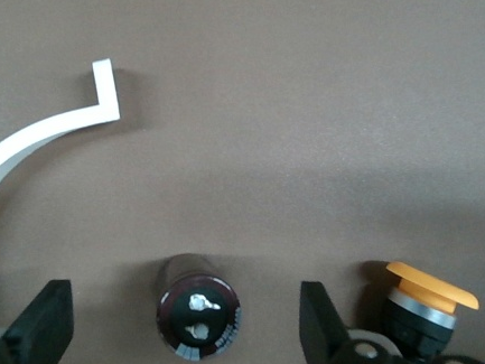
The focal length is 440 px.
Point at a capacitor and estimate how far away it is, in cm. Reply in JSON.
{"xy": [198, 319], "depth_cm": 14.8}
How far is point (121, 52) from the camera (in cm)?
19.8
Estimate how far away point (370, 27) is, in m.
0.217
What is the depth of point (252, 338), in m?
0.196
